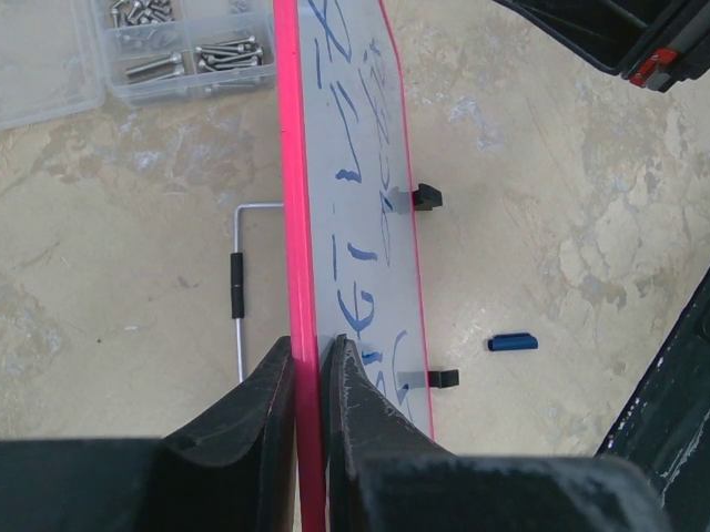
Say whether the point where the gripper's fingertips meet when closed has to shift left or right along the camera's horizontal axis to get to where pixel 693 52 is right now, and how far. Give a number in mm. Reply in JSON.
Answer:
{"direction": "right", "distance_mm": 137}

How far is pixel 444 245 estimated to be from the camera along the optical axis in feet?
1.38

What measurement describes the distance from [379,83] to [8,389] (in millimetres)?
348

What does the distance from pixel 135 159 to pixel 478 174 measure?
0.30 m

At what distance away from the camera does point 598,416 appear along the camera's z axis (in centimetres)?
42.4

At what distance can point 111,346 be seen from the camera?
365 millimetres

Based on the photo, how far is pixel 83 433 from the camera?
35.3 cm

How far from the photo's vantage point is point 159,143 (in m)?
0.39

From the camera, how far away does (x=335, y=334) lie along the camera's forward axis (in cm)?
14.1

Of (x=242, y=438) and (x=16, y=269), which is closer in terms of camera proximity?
(x=242, y=438)

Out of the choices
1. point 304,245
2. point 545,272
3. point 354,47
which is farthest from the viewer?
point 545,272

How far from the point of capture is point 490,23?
1.505 feet

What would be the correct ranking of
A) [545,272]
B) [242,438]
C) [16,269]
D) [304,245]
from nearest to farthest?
1. [242,438]
2. [304,245]
3. [16,269]
4. [545,272]

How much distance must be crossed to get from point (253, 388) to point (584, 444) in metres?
0.41

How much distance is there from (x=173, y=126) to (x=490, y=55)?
0.980 ft

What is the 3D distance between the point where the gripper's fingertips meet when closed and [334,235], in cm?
3.6

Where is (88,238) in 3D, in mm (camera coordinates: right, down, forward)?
(-213, -22, 373)

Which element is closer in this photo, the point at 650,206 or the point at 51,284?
the point at 51,284

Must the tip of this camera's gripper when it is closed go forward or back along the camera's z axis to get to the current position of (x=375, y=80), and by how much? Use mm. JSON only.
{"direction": "forward", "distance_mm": 120}

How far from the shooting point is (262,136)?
0.41 m

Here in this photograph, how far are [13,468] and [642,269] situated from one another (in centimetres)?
51.2

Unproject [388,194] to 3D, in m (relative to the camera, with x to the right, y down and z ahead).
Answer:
(0.019, -0.040, 0.271)

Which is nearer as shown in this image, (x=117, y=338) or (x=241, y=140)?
(x=117, y=338)

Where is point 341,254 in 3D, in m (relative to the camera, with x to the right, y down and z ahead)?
(-0.005, -0.004, 0.159)

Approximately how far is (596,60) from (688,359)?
354mm

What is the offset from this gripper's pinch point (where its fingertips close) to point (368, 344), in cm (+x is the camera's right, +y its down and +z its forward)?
(1.7, 0.5, 3.9)

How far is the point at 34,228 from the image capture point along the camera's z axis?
36.7 centimetres
